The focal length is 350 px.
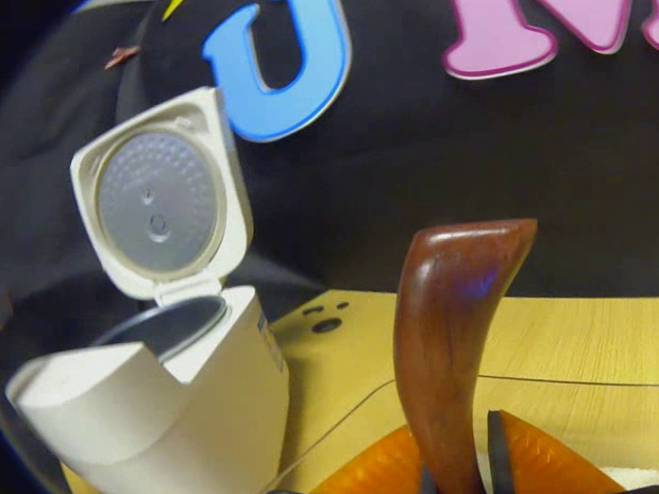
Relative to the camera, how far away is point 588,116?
247mm

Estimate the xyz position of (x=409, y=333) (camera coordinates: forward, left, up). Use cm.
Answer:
(6.9, -1.7, -2.1)

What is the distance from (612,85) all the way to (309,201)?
0.460 m

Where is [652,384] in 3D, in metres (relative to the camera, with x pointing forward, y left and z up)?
(0.181, -0.282, -0.147)

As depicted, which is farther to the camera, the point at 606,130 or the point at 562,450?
the point at 606,130

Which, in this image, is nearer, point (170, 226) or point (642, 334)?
point (642, 334)

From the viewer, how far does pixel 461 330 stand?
65 mm

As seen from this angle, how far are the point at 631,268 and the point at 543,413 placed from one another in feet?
0.831

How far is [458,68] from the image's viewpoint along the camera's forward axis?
0.303 meters

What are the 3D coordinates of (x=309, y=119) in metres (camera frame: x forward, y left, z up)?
(0.445, 0.040, 0.196)

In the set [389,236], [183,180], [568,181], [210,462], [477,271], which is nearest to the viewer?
[477,271]

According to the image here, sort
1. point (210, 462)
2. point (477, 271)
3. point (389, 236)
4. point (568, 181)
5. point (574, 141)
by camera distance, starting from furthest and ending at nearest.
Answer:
point (389, 236), point (568, 181), point (574, 141), point (210, 462), point (477, 271)

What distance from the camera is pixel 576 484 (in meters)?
0.053

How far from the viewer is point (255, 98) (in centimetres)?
48.1

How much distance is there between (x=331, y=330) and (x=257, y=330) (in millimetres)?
268

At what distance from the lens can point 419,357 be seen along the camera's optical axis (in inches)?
2.71

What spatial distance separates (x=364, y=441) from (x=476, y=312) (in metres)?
0.296

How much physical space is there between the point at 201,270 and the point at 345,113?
0.284 m

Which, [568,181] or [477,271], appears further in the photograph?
[568,181]

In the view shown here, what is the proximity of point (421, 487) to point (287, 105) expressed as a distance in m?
0.494

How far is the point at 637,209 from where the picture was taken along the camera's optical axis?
260mm

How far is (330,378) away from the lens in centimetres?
41.6

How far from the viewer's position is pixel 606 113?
0.760ft
